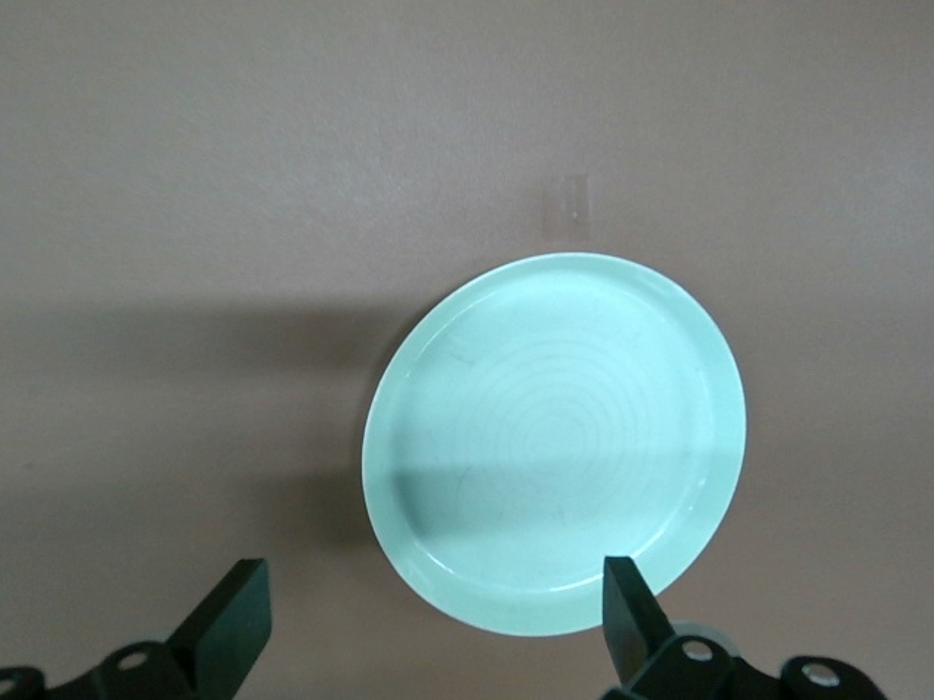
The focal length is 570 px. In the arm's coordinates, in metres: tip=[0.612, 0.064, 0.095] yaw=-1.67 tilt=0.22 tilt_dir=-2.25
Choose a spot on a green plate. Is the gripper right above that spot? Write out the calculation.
Green plate: at (556, 426)
Where the gripper would land: (408, 449)
Gap right in the image: about 0.071 m
Gap up in the image: about 0.005 m
Image right, in the arm's axes = (cos(yaw), sin(yaw)) = (cos(-1.67), sin(-1.67)) = (-0.099, -0.995)
Image up, in the arm's axes = (-sin(yaw), cos(yaw)) = (0.995, -0.099)
Move = gap right * image right + gap up * image up = 0.071 * (-0.099, -0.995) + 0.005 * (0.995, -0.099) = (-0.002, -0.071) m
New position = tip + move = (0.612, 0.064) + (-0.002, -0.071) = (0.610, -0.007) m
Distance to move = sqrt((-0.002)^2 + (-0.071)^2) = 0.071 m
Lined up (within 0.02 m)? 0.071 >= 0.02, so no
